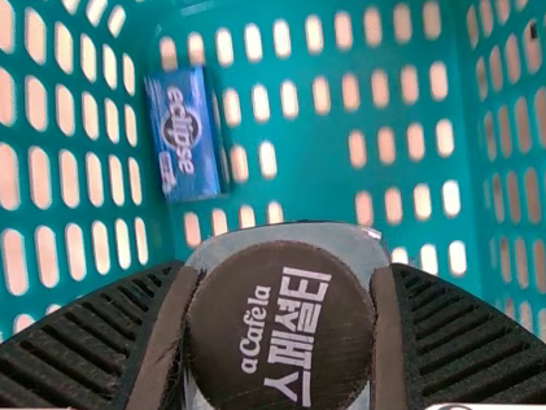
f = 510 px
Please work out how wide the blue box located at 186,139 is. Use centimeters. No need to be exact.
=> ~4 cm
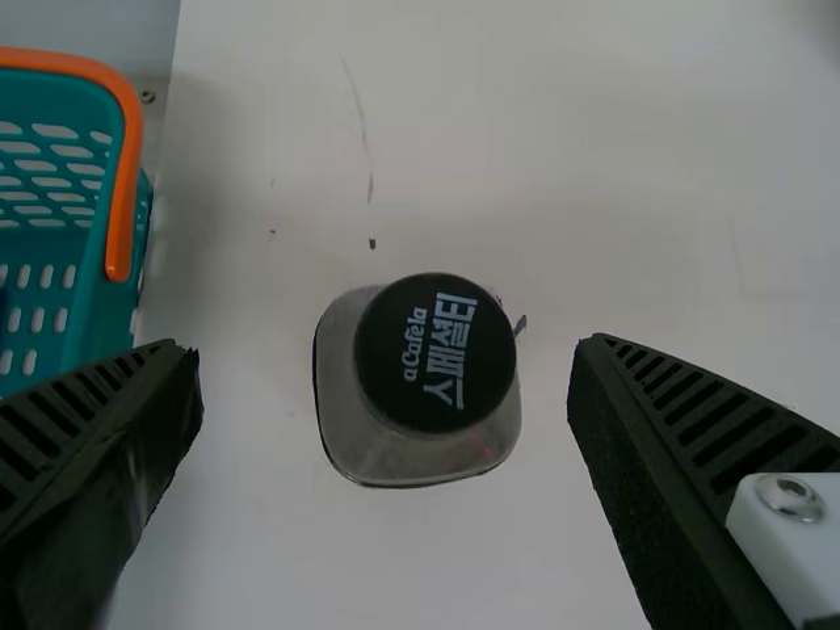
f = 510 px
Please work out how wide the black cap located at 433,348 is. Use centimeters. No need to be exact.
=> ~4 cm
